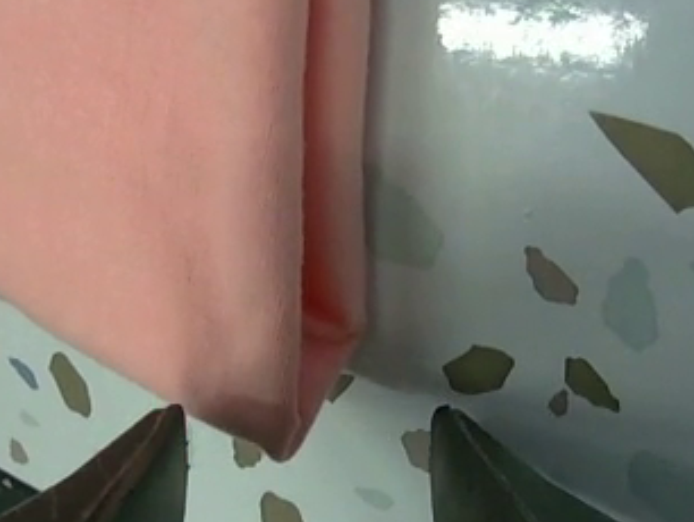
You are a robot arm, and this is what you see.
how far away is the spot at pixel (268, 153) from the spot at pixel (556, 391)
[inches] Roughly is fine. It's about 2in.
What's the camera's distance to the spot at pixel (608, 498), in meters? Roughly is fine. It's roughly 0.14m from the lens.
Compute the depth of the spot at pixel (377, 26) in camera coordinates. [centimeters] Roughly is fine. I'd estimate 13cm.
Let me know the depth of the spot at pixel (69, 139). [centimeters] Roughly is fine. Maybe 15cm.
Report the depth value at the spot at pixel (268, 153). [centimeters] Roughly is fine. Estimated at 13cm.
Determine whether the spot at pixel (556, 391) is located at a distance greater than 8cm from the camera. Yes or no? yes
